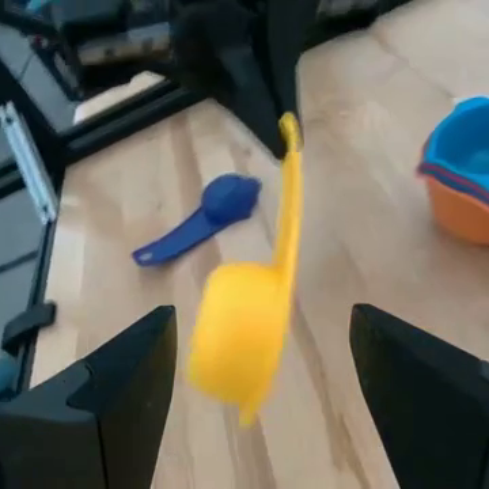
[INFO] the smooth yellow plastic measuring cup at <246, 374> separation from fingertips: 5.4 cm.
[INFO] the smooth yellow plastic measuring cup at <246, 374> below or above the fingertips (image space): Below.
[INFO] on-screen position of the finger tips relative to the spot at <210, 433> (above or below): Above.
